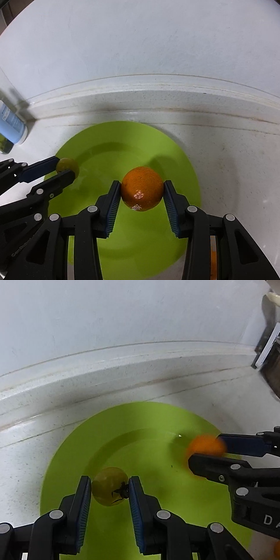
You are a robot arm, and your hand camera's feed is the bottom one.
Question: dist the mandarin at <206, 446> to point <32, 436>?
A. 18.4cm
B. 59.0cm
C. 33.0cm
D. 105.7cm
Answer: A. 18.4cm

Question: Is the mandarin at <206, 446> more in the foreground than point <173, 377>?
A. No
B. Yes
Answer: B. Yes

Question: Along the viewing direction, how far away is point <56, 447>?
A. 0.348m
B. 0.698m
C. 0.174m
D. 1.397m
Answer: C. 0.174m

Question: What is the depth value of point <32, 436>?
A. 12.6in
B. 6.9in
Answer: B. 6.9in

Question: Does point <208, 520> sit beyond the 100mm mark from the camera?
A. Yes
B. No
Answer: A. Yes

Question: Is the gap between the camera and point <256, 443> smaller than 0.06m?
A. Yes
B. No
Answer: B. No

